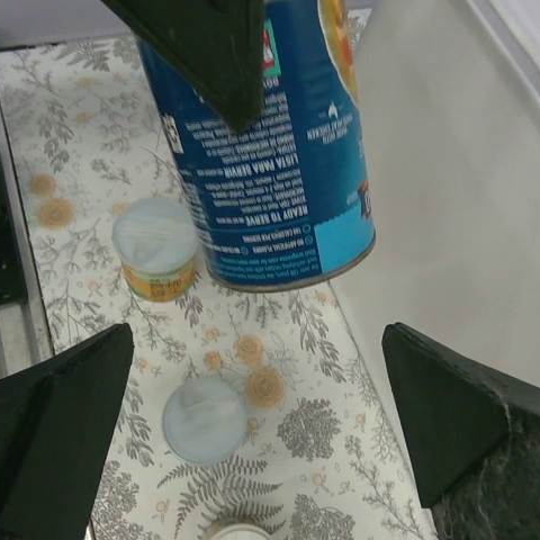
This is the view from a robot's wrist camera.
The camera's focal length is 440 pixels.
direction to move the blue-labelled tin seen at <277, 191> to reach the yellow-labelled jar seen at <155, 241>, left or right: left
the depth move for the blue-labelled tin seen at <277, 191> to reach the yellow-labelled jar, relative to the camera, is farther
